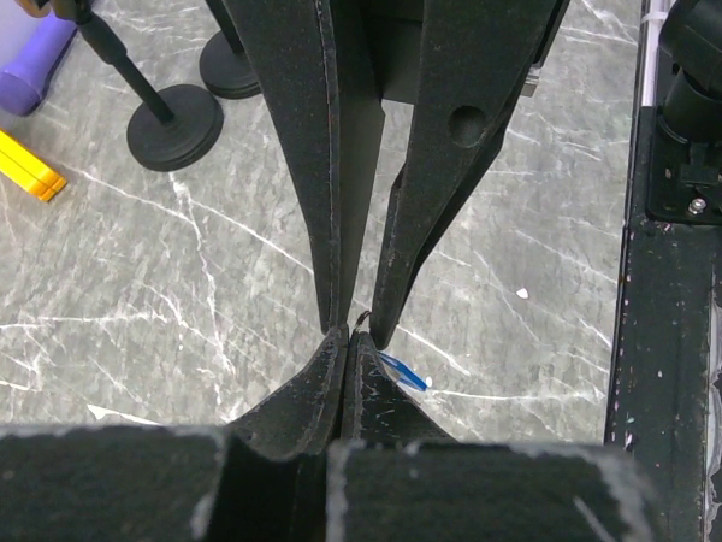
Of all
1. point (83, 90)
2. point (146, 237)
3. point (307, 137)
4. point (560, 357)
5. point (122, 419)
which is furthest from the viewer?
point (83, 90)

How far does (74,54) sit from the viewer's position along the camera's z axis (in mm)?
683

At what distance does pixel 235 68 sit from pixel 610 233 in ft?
1.413

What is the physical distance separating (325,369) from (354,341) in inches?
0.87

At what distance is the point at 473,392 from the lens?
404mm

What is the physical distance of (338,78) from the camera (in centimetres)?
10.7

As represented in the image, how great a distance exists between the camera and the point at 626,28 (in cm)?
51.4

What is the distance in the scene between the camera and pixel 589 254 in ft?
1.405

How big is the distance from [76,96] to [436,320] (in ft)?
1.746

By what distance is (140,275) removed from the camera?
0.519 metres

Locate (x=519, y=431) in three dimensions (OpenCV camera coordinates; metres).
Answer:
(0.119, 0.121, 0.385)

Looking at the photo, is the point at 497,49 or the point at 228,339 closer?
the point at 497,49

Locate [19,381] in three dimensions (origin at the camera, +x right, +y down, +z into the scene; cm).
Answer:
(-32.6, 10.5, 49.9)

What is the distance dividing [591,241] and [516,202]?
0.072 meters

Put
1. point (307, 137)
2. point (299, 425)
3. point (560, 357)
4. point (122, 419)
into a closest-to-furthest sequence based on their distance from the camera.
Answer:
point (299, 425) → point (307, 137) → point (560, 357) → point (122, 419)

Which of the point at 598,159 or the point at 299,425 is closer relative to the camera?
the point at 299,425

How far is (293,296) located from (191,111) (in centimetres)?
25.4

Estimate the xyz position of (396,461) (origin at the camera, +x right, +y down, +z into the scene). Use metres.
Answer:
(0.002, 0.012, 0.033)

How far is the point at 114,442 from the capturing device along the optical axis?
34mm

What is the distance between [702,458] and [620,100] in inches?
12.55

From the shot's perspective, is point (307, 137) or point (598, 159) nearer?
point (307, 137)

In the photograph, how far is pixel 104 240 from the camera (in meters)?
0.547

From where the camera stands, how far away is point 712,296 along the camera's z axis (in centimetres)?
38.9
